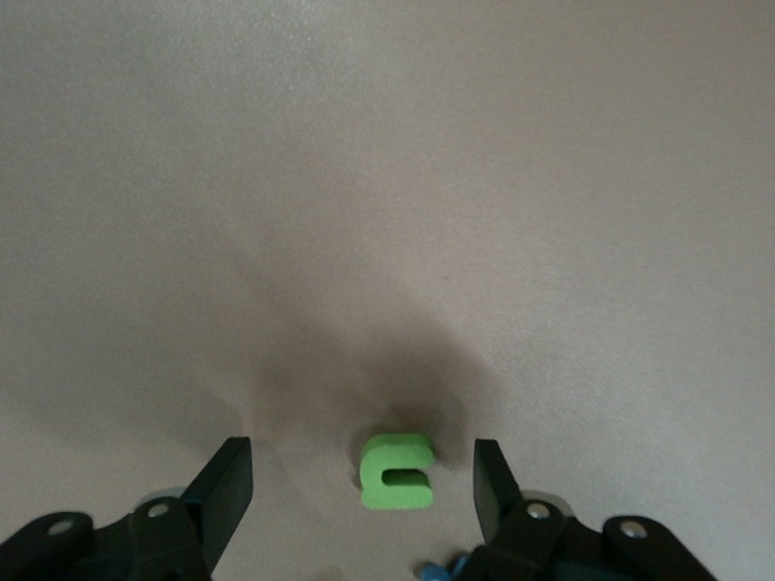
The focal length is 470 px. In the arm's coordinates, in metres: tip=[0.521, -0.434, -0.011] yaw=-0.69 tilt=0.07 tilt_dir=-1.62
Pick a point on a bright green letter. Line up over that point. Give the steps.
Bright green letter: pixel (397, 470)
Going straight down, the gripper lands at: (361, 473)
Error right in the picture: about 0.012 m
Error up in the picture: about 0.002 m
Picture right, in the arm's axes = (cos(yaw), sin(yaw)) = (cos(-0.69), sin(-0.69)) = (0.771, -0.637)
Picture up, in the arm's axes = (-sin(yaw), cos(yaw)) = (0.637, 0.771)
Move = error right * picture right + error up * picture up = 0.012 * (0.771, -0.637) + 0.002 * (0.637, 0.771) = (0.011, -0.006) m
Goal = tip + move = (0.521, -0.434) + (0.011, -0.006) = (0.532, -0.440) m
Length of the move = sqrt(0.011^2 + (-0.006)^2) = 0.013 m
Lined up to begin with (within 0.02 m)? 0.013 < 0.02, so yes
